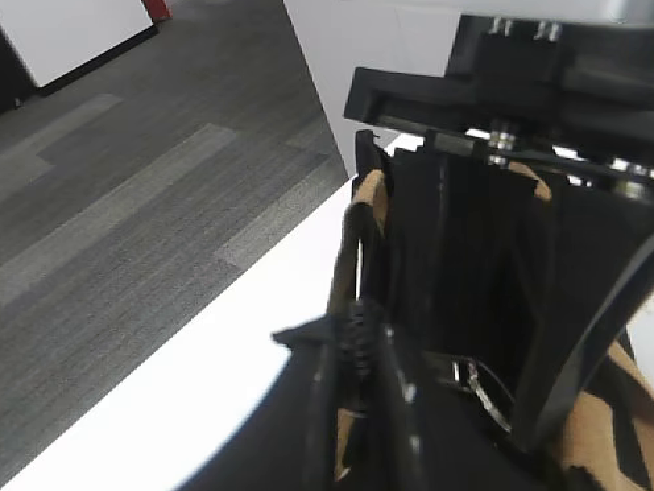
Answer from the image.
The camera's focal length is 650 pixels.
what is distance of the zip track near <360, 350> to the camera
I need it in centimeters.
Looks like 10.6 centimeters.
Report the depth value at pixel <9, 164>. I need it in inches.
Roughly 114.7 inches.
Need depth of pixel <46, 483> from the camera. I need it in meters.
Somewhere near 0.449 meters.
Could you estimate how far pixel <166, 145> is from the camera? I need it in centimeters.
I'd estimate 252.3 centimeters.
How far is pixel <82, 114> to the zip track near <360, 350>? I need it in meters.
roughly 3.253 meters
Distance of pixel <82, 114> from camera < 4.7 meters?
yes
